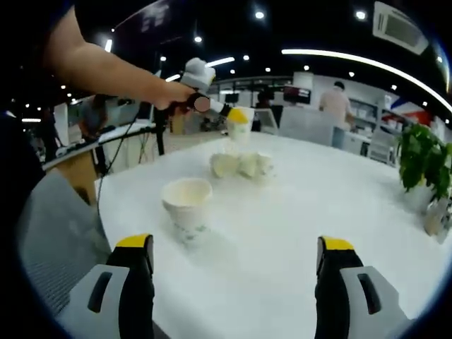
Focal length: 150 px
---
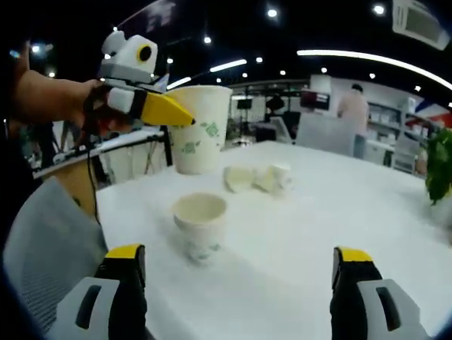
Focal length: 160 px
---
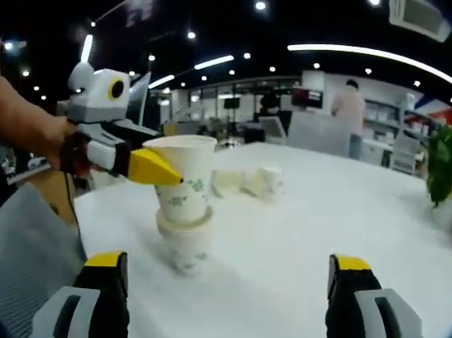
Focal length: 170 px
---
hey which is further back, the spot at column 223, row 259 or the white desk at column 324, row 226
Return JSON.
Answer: {"value": "white desk at column 324, row 226"}
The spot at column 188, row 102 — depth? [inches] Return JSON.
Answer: {"value_in": 222.3}
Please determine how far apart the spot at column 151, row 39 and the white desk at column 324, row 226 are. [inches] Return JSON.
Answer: {"value_in": 32.6}
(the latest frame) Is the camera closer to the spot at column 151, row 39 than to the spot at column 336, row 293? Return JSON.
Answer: {"value": false}
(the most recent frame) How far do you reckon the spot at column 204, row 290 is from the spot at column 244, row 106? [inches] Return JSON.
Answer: {"value_in": 240.8}
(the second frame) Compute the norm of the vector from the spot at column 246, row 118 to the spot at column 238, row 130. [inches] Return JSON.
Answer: {"value_in": 22.1}
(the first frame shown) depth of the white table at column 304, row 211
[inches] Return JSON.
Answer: {"value_in": 11.8}
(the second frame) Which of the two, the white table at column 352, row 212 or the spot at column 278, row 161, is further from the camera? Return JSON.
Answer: {"value": "spot at column 278, row 161"}
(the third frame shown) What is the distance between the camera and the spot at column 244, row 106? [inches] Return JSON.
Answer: {"value_in": 228.1}
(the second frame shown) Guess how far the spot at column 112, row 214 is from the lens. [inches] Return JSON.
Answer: {"value_in": 13.2}
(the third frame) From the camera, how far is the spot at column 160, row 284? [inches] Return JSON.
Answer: {"value_in": 7.4}
